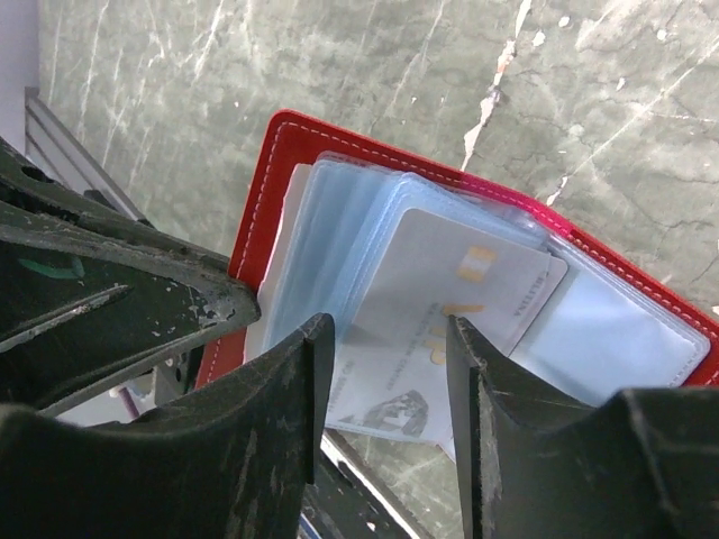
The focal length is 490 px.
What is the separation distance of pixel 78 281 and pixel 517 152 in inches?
5.46

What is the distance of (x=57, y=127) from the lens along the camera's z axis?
49.2 centimetres

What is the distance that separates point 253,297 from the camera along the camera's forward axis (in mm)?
151

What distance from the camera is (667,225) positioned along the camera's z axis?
5.01 inches

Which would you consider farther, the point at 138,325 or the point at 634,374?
the point at 138,325

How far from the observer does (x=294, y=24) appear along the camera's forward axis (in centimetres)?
22.9

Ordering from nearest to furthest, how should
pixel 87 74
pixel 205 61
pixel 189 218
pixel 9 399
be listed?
pixel 9 399 → pixel 205 61 → pixel 189 218 → pixel 87 74

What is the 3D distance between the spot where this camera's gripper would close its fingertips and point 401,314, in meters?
0.007

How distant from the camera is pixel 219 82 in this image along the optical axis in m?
0.281

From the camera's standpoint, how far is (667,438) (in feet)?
0.099

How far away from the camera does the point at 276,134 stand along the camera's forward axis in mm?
135

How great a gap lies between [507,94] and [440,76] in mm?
29

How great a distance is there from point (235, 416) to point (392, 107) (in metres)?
0.149

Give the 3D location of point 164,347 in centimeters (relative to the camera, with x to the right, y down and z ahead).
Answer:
(-5.8, 2.3, 15.2)

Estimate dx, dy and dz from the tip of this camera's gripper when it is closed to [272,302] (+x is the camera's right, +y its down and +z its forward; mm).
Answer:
(-35, -8, 1)

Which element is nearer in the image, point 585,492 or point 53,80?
point 585,492

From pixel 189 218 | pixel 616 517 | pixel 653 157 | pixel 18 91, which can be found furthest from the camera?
pixel 18 91

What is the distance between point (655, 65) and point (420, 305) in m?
0.093

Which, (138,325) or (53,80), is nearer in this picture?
(138,325)

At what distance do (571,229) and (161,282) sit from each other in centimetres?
12.3

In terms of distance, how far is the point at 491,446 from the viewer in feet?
0.215

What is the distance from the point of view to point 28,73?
534mm

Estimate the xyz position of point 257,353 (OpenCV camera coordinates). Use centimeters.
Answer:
(-3.2, 2.6, 15.8)

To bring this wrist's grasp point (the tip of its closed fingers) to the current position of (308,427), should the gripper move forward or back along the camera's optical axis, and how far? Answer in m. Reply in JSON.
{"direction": "back", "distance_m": 0.037}

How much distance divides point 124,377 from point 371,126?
0.129 m

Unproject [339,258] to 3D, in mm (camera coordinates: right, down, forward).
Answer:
(-5, -3, 142)

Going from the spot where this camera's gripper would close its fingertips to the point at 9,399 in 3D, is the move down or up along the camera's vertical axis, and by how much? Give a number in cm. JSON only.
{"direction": "down", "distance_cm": 1.9}
